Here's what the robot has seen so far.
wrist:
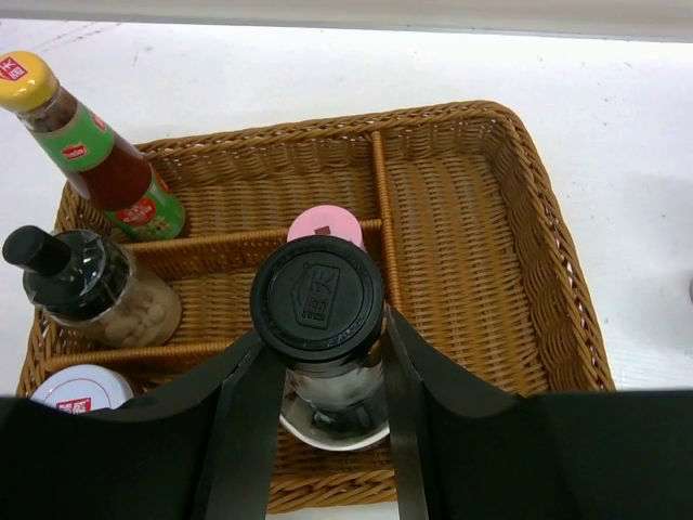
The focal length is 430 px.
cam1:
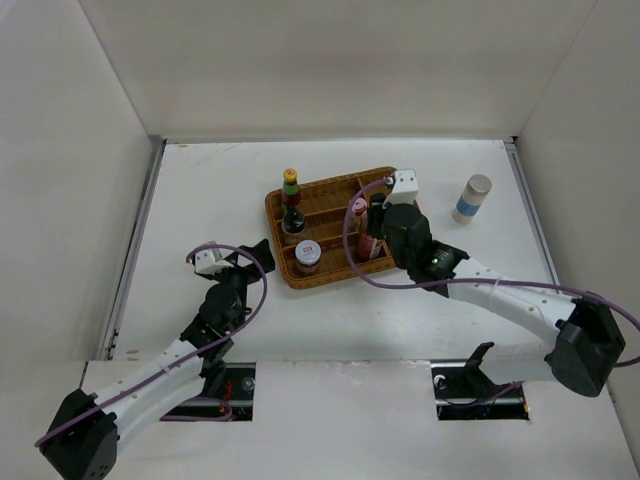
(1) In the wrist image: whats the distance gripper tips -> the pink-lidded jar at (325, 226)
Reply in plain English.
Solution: Straight-line range from the fingertips to the pink-lidded jar at (325, 226): 12.3cm.
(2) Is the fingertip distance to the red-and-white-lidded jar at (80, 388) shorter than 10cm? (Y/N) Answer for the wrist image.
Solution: N
